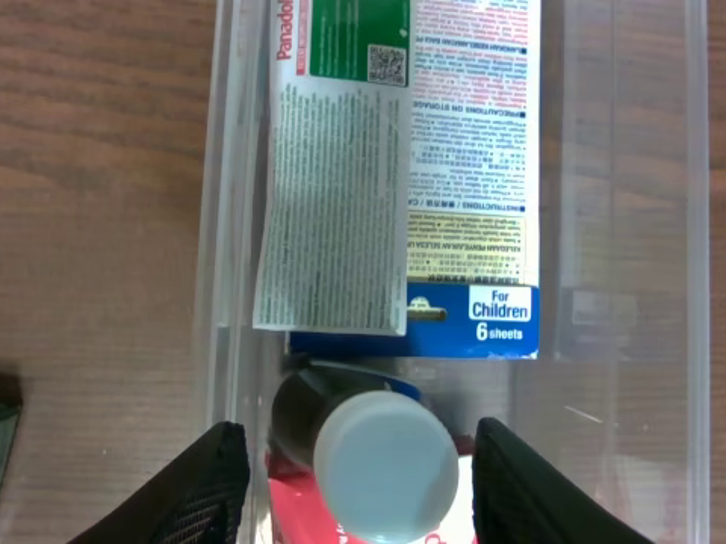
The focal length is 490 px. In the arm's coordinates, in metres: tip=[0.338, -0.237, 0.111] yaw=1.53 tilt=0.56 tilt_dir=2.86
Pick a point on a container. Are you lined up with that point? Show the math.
Container: pixel (604, 402)
Going straight down, the gripper lands at: (342, 445)
Offset right in the picture ≈ 0.141 m
Offset up in the picture ≈ -0.014 m, ignoring height (the point only appears above the landing spot because of the viewpoint)
Picture right, in the arm's axes = (cos(yaw), sin(yaw)) = (cos(1.53), sin(1.53)) = (0.041, 0.999)
Picture up, in the arm's axes = (-sin(yaw), cos(yaw)) = (-0.999, 0.041)
Move = offset right × picture right + offset up × picture up = 0.141 × (0.041, 0.999) + (-0.014) × (-0.999, 0.041) = (0.020, 0.140) m
Goal = tip + move = (0.338, -0.237) + (0.020, 0.140) = (0.358, -0.097) m
Distance to move = √(0.020² + 0.140²) = 0.141 m
Lined up (within 0.02 m)? 0.141 ≥ 0.02, so no
